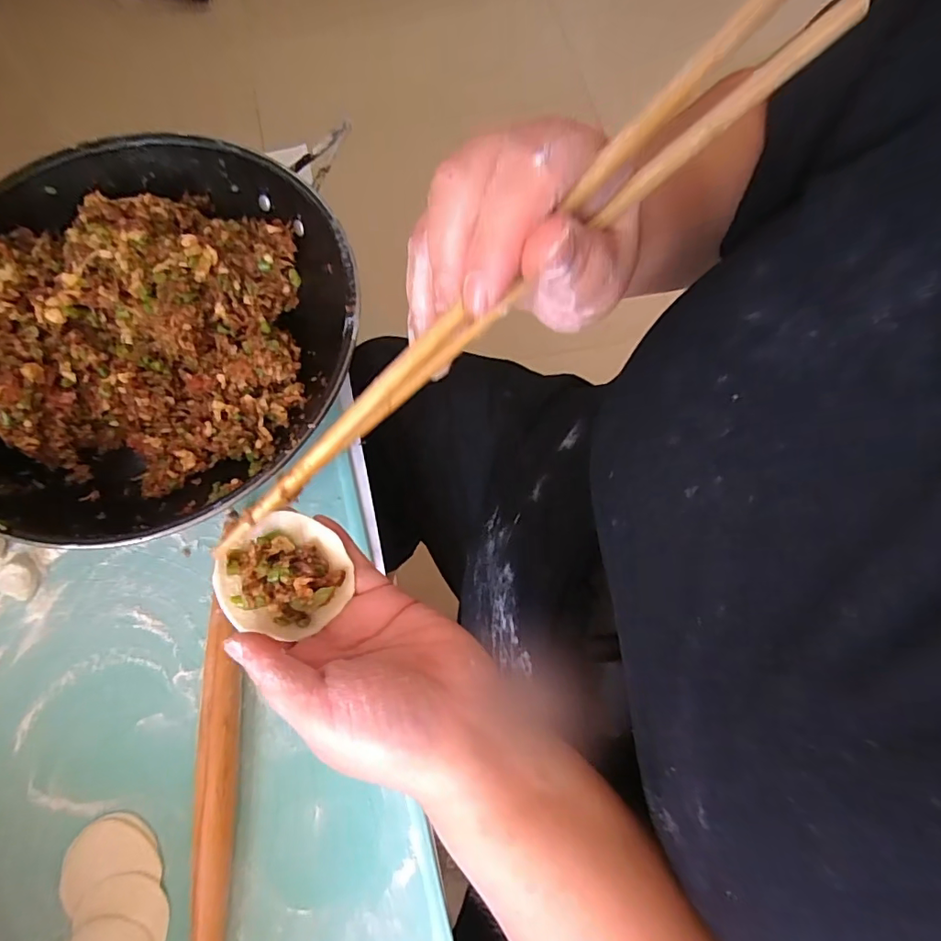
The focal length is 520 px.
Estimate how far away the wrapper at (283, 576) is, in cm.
23.6
